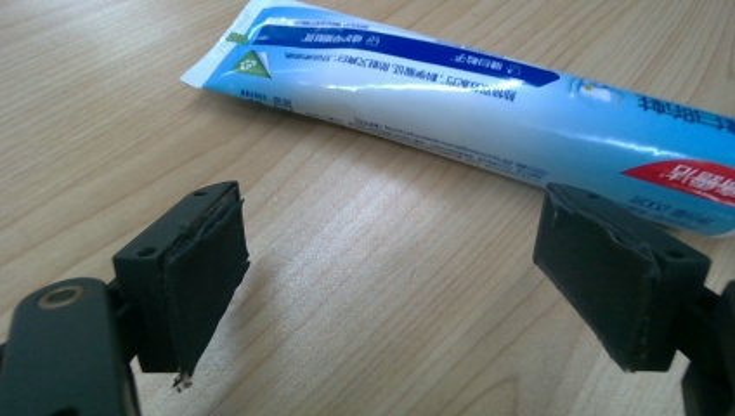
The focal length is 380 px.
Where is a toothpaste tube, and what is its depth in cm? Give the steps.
Location: (534, 123)
Opposite edges: (457, 159), (485, 53)
Size in pixels = sqrt((485 - 457)**2 + (159 - 53)**2) = 110 px
True size ~ 3.5 cm
Depth = focal length * true size / size in pixels = 380 * 3.5 / 110 = 12.1 cm
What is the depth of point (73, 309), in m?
0.06
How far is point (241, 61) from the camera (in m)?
0.14
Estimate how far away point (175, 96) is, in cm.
14.4
